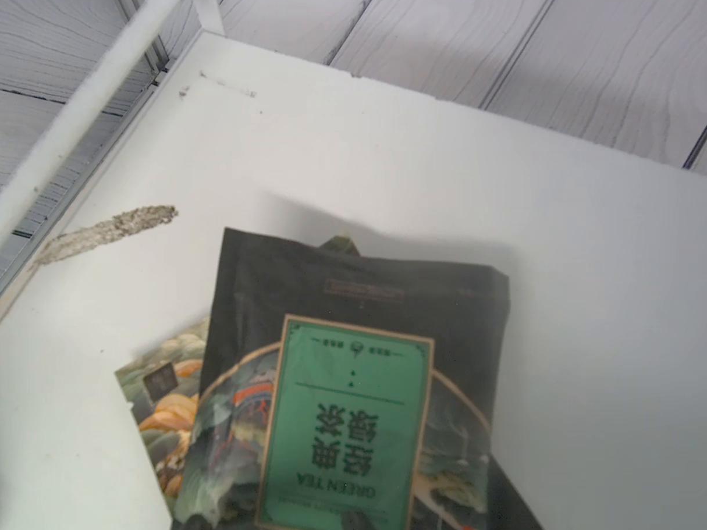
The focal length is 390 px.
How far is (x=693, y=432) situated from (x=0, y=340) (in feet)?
0.644

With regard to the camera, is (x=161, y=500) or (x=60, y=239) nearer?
(x=161, y=500)

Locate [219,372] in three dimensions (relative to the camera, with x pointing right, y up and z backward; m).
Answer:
(-0.036, -0.027, -0.099)

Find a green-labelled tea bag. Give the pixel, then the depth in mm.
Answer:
[347, 423], 93 mm

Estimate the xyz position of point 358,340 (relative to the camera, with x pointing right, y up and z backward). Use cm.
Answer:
(0.0, -1.8, -10.0)

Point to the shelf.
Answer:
(394,170)

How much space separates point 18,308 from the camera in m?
0.112

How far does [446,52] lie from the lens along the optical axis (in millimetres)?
447

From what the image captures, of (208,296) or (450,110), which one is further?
(450,110)

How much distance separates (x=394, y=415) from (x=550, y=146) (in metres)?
0.097

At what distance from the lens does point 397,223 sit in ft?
0.426

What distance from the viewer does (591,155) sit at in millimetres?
140

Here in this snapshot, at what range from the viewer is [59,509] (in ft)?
0.300

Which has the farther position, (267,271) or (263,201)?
(263,201)

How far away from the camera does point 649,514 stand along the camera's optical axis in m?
0.100

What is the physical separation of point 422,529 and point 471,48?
17.33 inches

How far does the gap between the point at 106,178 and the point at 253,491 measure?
0.115 meters

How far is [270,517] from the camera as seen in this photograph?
86 millimetres

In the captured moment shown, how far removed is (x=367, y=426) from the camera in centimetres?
9.3
